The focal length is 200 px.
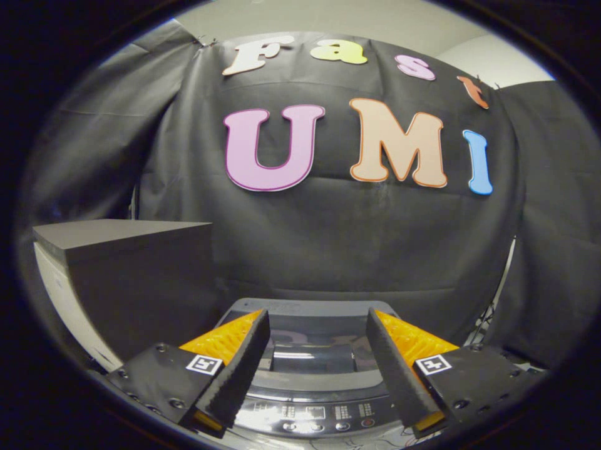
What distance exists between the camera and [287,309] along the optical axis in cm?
39.6

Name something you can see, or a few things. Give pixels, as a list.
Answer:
- dark box [125,275]
- washing machine [313,375]

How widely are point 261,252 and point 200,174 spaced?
0.33 meters

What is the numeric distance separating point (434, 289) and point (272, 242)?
0.56m

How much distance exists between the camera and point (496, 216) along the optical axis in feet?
1.70

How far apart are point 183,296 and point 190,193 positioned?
416 mm

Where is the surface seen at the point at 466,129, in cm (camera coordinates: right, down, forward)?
(61.4, -43.7, 50.1)

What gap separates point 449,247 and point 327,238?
0.41m

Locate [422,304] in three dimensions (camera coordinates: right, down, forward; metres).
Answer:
(0.404, 0.308, 0.551)

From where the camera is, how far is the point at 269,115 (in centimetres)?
53.8

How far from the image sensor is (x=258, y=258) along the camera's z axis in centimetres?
57.1

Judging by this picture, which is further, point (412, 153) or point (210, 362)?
point (412, 153)

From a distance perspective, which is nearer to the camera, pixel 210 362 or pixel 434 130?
pixel 210 362

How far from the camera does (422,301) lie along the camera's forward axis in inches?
21.67

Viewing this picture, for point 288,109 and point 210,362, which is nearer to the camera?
point 210,362

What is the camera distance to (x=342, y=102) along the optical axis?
52.0 cm

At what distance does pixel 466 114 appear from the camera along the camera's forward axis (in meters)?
0.50

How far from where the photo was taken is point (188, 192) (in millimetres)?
569
